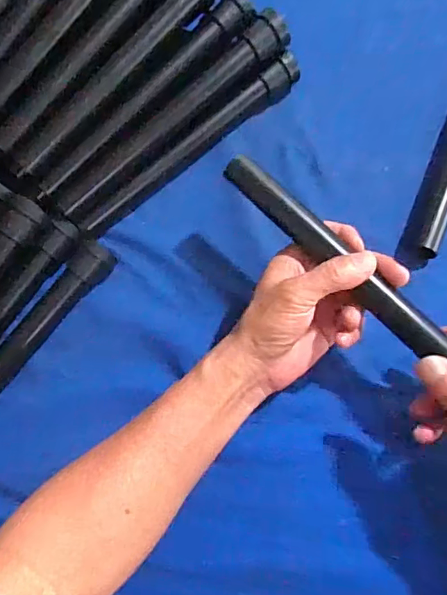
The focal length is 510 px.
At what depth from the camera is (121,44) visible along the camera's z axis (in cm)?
43.5

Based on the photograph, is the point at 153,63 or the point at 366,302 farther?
the point at 153,63

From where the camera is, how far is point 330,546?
408 mm

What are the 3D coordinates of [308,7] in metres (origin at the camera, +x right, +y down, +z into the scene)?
(0.083, -0.288, 0.515)

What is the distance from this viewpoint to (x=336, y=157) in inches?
18.56

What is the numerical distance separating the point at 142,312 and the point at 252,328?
0.12 m

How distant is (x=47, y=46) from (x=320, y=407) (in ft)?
1.26

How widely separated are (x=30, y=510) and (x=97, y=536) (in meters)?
0.05

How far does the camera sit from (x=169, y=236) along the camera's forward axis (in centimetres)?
45.3

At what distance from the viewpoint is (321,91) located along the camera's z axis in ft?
1.59

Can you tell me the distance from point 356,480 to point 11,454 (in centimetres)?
29.2

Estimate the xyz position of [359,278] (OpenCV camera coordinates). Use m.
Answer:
(0.093, -0.013, 0.357)

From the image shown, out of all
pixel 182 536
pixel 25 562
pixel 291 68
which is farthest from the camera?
pixel 291 68

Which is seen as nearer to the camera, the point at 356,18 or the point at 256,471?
the point at 256,471

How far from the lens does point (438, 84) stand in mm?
477

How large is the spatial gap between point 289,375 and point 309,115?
0.811ft

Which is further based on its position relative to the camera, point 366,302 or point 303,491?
point 303,491

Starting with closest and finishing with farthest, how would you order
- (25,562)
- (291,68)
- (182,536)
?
1. (25,562)
2. (182,536)
3. (291,68)

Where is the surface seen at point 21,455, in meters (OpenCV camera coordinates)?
(-0.178, 0.140, 0.433)

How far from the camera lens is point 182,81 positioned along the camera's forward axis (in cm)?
44.3

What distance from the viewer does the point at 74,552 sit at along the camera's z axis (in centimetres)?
33.8

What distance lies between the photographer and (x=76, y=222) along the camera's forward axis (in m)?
0.43

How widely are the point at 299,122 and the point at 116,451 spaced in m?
0.33
